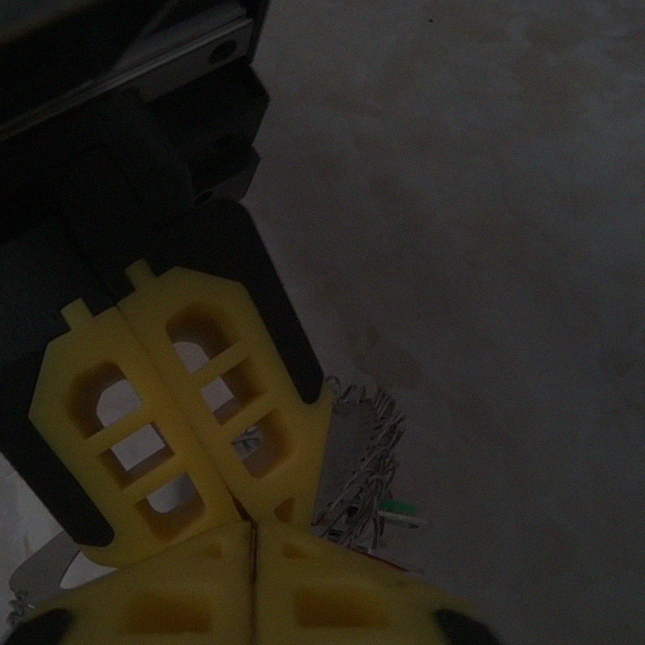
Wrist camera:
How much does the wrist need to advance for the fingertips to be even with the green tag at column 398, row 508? roughly 118 mm
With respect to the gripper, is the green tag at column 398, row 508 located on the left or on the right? right
